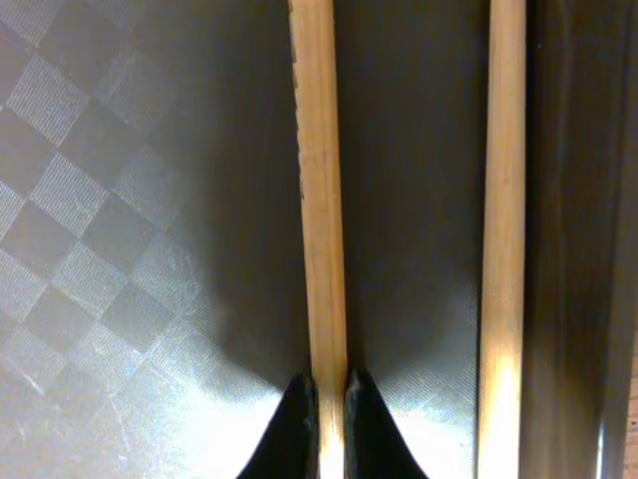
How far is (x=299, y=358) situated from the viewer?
9.8cm

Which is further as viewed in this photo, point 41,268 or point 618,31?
point 41,268

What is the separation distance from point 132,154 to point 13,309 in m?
0.045

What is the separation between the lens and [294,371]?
9.9 centimetres

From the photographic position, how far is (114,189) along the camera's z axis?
0.304 ft

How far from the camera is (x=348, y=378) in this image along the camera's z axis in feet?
0.313

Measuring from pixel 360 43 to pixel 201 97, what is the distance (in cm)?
3.0

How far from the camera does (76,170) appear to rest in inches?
3.63

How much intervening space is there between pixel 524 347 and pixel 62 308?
96 mm

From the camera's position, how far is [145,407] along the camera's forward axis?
0.345ft

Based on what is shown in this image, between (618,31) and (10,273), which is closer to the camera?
(618,31)

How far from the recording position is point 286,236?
0.301ft

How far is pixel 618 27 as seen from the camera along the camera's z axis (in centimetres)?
7.3

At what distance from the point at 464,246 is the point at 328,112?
3.5 cm

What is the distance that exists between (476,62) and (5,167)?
0.091m

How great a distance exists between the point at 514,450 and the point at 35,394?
105 millimetres

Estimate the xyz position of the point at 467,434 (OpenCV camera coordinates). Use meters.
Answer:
(0.031, 0.041, 0.099)

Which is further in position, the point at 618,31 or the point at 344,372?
the point at 344,372

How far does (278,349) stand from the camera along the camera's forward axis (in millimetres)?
98

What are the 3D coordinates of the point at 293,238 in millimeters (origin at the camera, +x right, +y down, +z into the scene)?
(-5, 0, 92)

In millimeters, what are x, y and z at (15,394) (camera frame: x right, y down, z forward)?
(-69, 35, 108)
